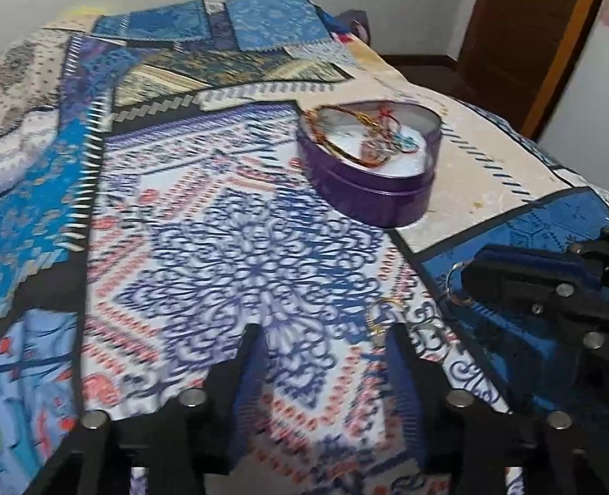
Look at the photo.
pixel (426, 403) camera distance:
3.0 inches
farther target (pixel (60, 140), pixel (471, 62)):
Pixel (471, 62)
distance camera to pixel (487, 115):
11.6 inches
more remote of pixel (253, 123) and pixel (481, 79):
Pixel (481, 79)
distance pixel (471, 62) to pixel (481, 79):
5.4 inches
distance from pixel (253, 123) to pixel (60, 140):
6.8 inches
